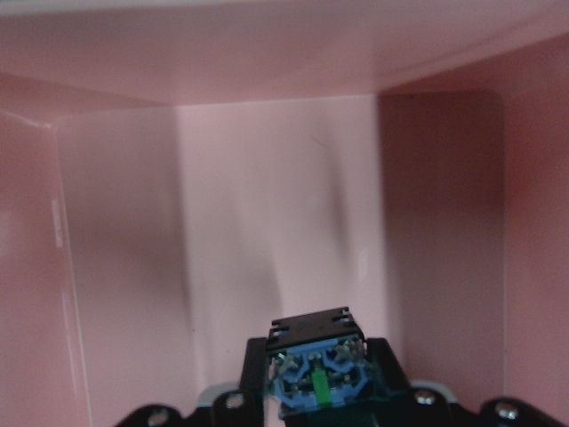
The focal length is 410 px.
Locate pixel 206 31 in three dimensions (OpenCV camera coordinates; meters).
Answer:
(-0.022, -0.050, 0.112)

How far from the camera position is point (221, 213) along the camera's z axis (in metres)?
0.20

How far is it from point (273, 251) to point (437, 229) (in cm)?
8.1

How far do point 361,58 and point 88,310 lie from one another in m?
0.17

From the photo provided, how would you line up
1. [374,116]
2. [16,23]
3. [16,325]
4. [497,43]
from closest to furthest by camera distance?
1. [16,23]
2. [497,43]
3. [16,325]
4. [374,116]

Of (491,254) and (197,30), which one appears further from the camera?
(491,254)

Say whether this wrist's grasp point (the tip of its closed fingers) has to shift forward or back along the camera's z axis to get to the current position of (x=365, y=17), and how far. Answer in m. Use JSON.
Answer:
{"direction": "back", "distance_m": 0.049}

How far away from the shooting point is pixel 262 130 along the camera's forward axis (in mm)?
196

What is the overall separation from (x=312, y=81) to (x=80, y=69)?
0.280 ft

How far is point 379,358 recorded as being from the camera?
140mm

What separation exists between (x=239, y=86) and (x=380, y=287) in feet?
0.38

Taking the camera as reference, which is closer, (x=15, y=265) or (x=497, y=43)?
(x=497, y=43)

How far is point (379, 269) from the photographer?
0.664 feet

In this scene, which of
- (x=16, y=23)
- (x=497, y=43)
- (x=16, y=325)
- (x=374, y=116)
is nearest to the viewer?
(x=16, y=23)

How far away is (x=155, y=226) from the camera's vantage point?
199 mm

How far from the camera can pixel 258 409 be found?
11.4 centimetres

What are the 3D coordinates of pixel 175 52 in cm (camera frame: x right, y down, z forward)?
(-3.4, -5.0, 12.6)

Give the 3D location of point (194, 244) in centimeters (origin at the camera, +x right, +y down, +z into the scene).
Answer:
(-4.4, 1.4, 20.1)

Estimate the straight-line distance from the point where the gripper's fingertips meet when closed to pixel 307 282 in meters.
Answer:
0.05

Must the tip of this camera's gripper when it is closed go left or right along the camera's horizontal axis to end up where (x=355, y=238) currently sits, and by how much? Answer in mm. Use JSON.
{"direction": "right", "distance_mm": 22}

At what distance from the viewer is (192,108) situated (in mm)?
194

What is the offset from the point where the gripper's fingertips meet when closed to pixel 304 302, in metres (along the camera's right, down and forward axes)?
(-0.003, -0.014, 0.044)

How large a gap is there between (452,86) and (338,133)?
0.182 ft

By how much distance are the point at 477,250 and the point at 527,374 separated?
6.2 cm

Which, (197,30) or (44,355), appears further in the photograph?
(44,355)

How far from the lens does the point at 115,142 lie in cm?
19.5

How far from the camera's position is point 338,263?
20.2 centimetres
